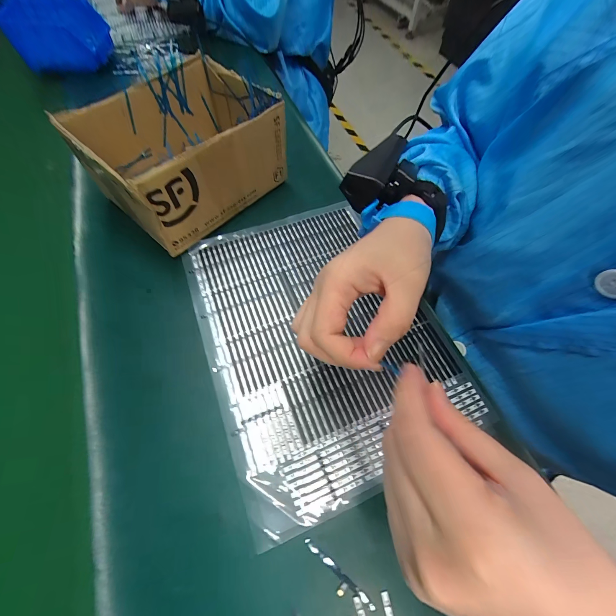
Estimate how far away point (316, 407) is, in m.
0.298
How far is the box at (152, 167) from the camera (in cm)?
34.6
